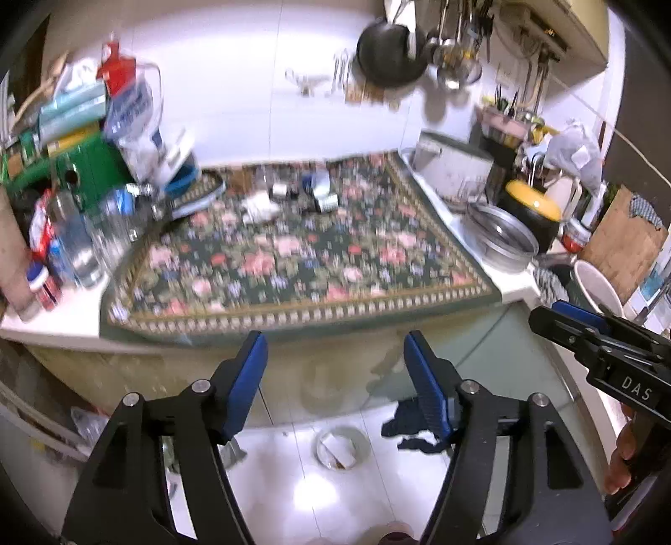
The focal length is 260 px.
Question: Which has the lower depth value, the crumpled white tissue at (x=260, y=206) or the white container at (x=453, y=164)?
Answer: The crumpled white tissue.

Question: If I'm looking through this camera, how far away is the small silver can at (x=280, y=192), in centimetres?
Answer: Approximately 58.9 centimetres.

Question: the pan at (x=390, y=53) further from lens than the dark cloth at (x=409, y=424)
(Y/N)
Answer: N.

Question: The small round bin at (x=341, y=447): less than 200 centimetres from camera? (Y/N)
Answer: Y.

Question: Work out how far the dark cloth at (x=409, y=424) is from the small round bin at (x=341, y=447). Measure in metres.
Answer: Approximately 0.315 metres.

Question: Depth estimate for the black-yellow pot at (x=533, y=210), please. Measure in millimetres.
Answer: Approximately 567 millimetres.

